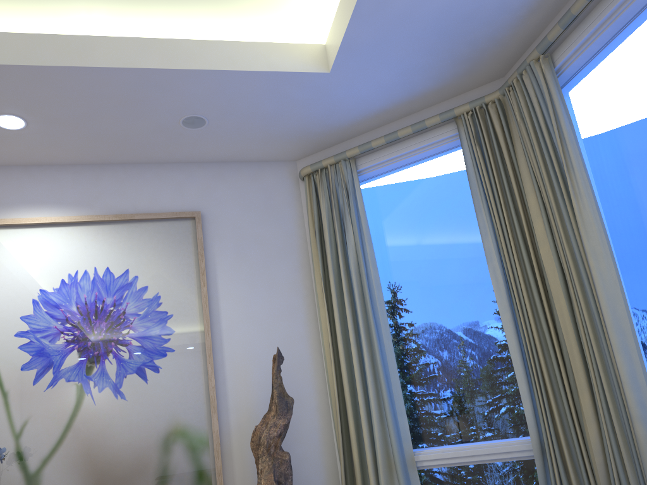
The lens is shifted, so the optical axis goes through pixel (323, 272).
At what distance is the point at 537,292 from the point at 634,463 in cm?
76

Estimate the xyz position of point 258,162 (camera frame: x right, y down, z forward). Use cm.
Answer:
(-38, -63, 323)

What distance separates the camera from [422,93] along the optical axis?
109 inches

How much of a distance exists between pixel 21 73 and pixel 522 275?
7.42ft

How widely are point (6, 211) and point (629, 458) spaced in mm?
3003

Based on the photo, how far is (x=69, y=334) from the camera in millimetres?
2717

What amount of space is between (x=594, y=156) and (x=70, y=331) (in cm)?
250

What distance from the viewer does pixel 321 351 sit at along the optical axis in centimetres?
299

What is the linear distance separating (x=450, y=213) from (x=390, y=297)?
1.74ft

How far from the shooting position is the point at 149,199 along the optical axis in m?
3.01

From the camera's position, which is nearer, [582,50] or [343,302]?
[582,50]

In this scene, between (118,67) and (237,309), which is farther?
(237,309)

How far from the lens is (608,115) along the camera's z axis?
221cm

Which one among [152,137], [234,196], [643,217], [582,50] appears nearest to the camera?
[643,217]

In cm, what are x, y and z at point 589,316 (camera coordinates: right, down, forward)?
(105, 18, 222)

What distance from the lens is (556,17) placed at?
2.34 metres

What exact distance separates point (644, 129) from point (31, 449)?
2.87 metres

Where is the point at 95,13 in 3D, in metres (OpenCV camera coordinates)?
(-0.96, -1.09, 2.35)

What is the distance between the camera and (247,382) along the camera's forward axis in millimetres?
2852

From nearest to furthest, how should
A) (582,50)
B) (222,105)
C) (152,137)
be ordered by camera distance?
(582,50) < (222,105) < (152,137)

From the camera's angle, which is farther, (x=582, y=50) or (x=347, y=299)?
(x=347, y=299)

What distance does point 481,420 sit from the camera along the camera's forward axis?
2.59 m

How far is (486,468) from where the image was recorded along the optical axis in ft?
8.16
